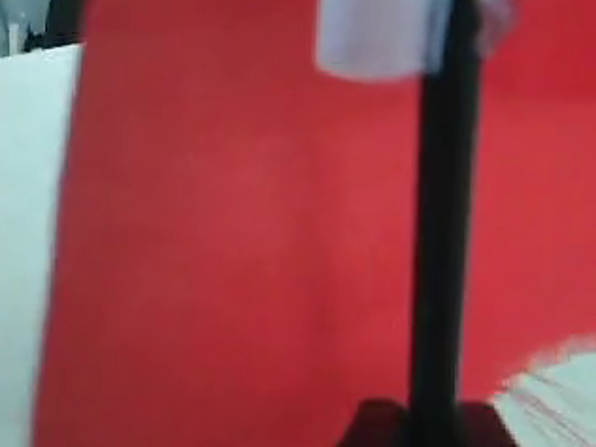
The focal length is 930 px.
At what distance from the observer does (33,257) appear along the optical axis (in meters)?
0.45

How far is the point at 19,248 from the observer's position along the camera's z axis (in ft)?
1.50

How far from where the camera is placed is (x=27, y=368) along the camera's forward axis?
369 mm

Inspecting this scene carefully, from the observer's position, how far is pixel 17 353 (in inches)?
14.91

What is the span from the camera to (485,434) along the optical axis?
10.9cm
